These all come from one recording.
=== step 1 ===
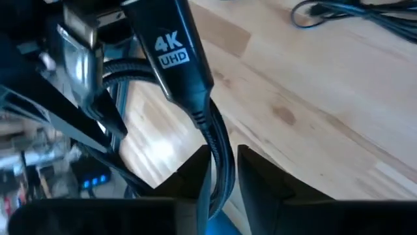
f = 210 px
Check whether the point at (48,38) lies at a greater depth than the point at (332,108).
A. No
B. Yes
A.
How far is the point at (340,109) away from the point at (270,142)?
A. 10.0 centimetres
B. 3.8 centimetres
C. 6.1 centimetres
A.
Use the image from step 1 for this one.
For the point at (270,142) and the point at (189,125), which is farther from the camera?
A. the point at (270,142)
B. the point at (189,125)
B.
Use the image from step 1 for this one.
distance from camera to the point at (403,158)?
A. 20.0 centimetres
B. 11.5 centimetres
A.
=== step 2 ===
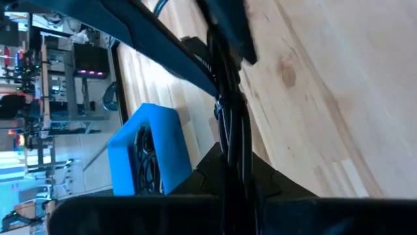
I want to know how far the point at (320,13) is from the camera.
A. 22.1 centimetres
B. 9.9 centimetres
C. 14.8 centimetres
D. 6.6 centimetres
A.
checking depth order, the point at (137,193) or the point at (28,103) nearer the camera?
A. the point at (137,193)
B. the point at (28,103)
A.
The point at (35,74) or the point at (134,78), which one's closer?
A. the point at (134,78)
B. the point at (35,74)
A.
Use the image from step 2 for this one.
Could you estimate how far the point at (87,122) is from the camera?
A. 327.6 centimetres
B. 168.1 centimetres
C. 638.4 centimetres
A.
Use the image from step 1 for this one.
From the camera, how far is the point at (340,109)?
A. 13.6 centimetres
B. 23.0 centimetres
B.
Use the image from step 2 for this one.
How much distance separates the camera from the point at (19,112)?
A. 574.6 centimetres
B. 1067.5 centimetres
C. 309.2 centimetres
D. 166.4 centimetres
C.
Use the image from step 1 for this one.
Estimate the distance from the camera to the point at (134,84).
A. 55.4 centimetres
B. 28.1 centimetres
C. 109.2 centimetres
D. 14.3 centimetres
A.
